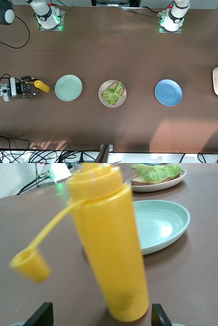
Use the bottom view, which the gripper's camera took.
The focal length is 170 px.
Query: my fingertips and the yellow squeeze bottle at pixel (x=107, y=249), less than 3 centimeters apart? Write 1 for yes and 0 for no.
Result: 0
